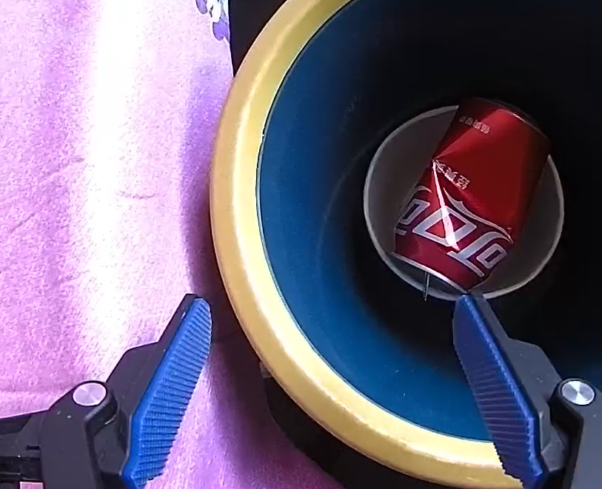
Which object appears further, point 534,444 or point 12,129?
point 12,129

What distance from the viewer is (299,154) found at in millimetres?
187

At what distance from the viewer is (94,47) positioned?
5.01 inches

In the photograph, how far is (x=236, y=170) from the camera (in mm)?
143

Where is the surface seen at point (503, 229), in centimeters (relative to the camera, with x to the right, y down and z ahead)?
(10.9, -0.6, 23.0)

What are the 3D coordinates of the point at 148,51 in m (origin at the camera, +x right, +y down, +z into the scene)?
(-0.054, -0.065, 0.142)

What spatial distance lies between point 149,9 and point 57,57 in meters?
0.038

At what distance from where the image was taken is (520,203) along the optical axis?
0.754 feet

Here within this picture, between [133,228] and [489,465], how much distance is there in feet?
0.410

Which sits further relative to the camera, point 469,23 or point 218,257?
point 469,23

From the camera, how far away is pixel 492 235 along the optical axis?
0.756 ft

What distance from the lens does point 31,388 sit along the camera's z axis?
118 mm

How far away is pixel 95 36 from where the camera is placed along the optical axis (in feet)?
0.419

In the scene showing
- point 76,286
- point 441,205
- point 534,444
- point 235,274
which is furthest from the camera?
point 441,205

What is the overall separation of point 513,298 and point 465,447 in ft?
0.500

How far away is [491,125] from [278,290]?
160 millimetres

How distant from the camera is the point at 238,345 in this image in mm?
157

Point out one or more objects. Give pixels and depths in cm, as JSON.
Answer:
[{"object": "crushed red cola can", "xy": [472, 200], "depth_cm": 23.0}, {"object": "yellow-rimmed blue bin", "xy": [242, 148], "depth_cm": 14.5}]
